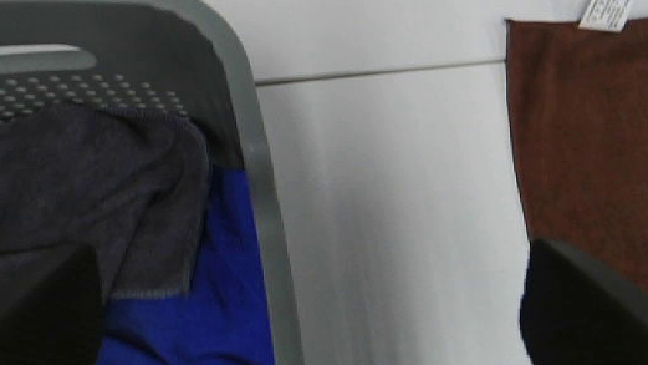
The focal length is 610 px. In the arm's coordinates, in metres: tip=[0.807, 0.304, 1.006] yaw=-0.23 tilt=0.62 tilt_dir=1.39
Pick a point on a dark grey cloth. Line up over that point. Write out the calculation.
Dark grey cloth: pixel (41, 188)
Where the gripper would land: (316, 285)
Gap right in the picture ~ -0.147 m
Gap up in the picture ~ 0.048 m
Picture right, in the arm's axes = (cos(yaw), sin(yaw)) = (cos(-0.23), sin(-0.23)) = (0.974, -0.228)
Picture up, in the arm's axes = (-sin(yaw), cos(yaw)) = (0.228, 0.974)
Move = gap right * picture right + gap up * picture up = -0.147 * (0.974, -0.228) + 0.048 * (0.228, 0.974) = (-0.132, 0.080) m
New position = tip + move = (0.807, 0.304) + (-0.132, 0.080) = (0.675, 0.384) m
Length of the move = sqrt((-0.132)**2 + 0.080**2) = 0.154 m
Lined up before moving (within 0.02 m)? 0.154 >= 0.02, so no
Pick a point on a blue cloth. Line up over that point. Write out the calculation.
Blue cloth: pixel (190, 313)
Where the gripper would land: (316, 285)
Gap right in the picture ~ -0.065 m
Gap up in the picture ~ -0.015 m
Picture right, in the arm's axes = (cos(yaw), sin(yaw)) = (cos(-0.23), sin(-0.23)) = (0.974, -0.228)
Picture up, in the arm's axes = (-sin(yaw), cos(yaw)) = (0.228, 0.974)
Move = gap right * picture right + gap up * picture up = -0.065 * (0.974, -0.228) + (-0.015) * (0.228, 0.974) = (-0.067, 0.000) m
New position = tip + move = (0.807, 0.304) + (-0.067, 0.000) = (0.740, 0.304) m
Length of the move = sqrt((-0.067)**2 + 0.000**2) = 0.067 m
Lined up before moving (within 0.02 m)? 0.067 >= 0.02, so no
